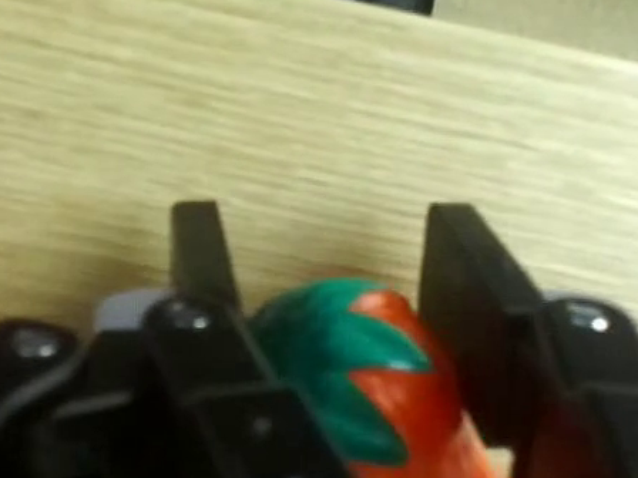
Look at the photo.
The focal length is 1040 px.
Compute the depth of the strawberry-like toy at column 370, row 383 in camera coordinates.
I'd say 0.147 metres.
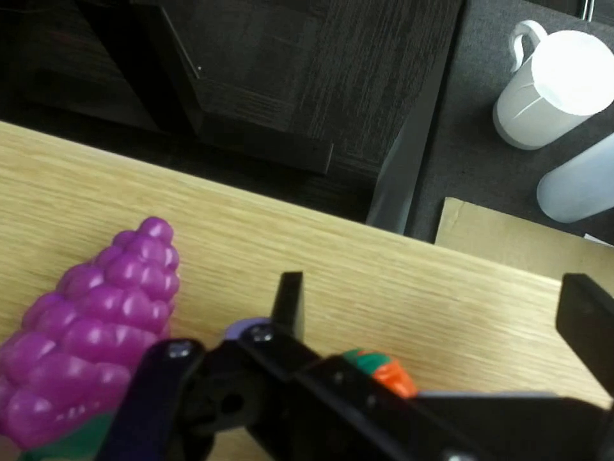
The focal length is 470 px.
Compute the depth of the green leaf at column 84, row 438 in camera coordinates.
I'd say 0.140 metres.
